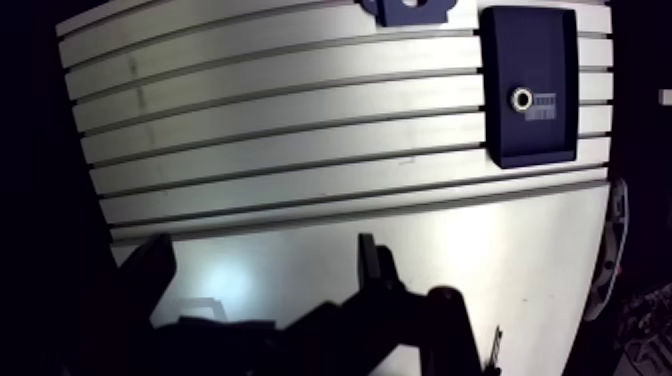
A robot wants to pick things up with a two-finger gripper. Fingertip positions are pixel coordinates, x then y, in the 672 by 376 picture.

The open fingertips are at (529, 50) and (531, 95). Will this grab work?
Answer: No

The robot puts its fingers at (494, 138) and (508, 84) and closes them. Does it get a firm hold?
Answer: No

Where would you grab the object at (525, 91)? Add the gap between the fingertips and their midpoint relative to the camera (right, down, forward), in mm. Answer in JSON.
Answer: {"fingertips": [[514, 120], [523, 77]], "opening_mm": 60, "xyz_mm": [246, -130, 450]}

